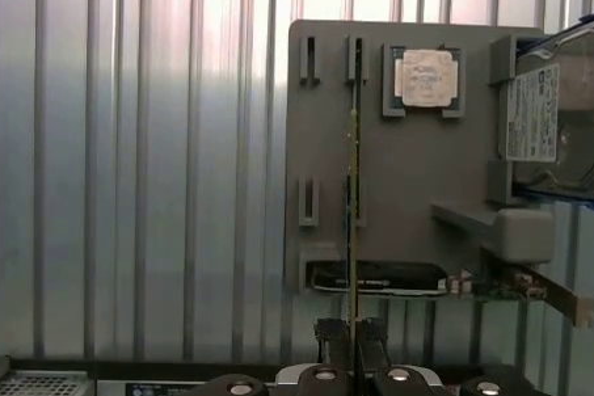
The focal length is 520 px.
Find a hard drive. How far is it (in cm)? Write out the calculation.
Location: (574, 135)
Edges: (571, 200), (580, 25)
Size in the image = √((580 − 571)² + (200 − 25)²) = 175 px
True size ≈ 10.4 cm
Depth = focal length × true size ÷ size in the image = 520 × 10.4 ÷ 175 = 30.9 cm
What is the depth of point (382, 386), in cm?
10.3
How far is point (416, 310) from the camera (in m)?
0.429
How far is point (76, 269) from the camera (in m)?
0.410
